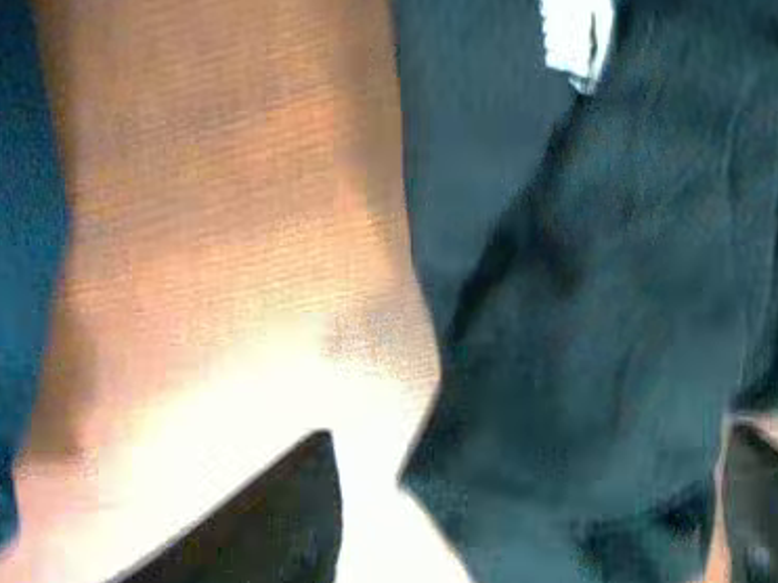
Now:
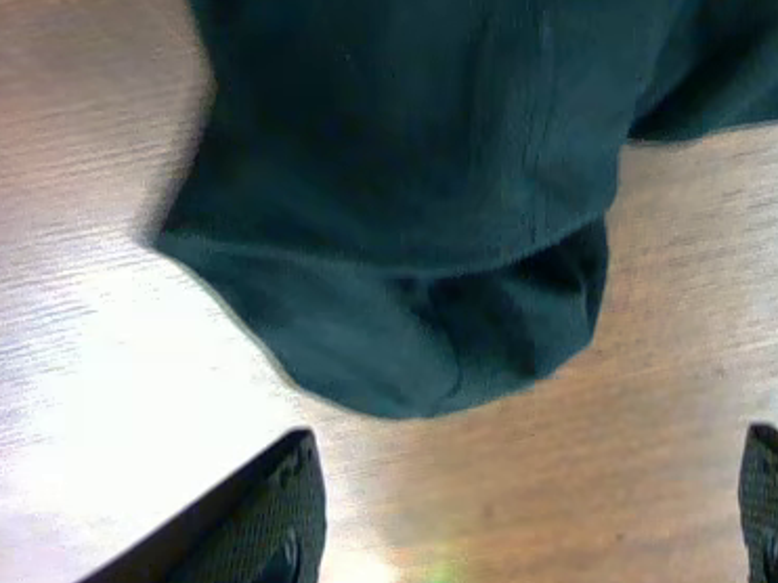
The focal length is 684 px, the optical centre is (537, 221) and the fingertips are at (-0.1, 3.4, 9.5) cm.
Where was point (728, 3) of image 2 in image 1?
out of view
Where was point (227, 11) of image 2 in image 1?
[460, 332]
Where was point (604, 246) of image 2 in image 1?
[713, 494]
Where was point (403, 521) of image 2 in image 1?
out of view
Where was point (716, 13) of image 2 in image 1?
out of view
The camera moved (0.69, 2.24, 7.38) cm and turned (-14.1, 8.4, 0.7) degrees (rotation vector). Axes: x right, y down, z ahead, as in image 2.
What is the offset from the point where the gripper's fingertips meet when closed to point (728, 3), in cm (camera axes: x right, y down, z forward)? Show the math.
In image 1: out of view, so can't triangulate
Estimated depth ≈ 15.0 cm
Right of the camera = (x - centre x) * depth / focal length = (728 - 537) * 15.0 / 684 = 4.2 cm
Down from the camera = (y - centre y) * depth / focal length = (3 - 221) * 15.0 / 684 = -4.8 cm
Offset = (right, down, depth) - fingertips = (4.2, -4.8, 15.0) - (-0.1, 3.4, 9.5) = (4.3, -8.2, 5.5) cm
Between the fingers? no
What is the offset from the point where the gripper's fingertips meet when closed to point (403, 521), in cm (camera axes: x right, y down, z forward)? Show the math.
In image 1: out of view, so can't triangulate
Estimated depth ≈ 23.5 cm
Right of the camera = (x - centre x) * depth / focal length = (403 - 537) * 23.5 / 684 = -4.6 cm
Down from the camera = (y - centre y) * depth / focal length = (521 - 221) * 23.5 / 684 = 10.3 cm
Offset = (right, down, depth) - fingertips = (-4.6, 10.3, 23.5) - (-0.1, 3.4, 9.5) = (-4.5, 6.9, 14.0) cm
Between the fingers? no
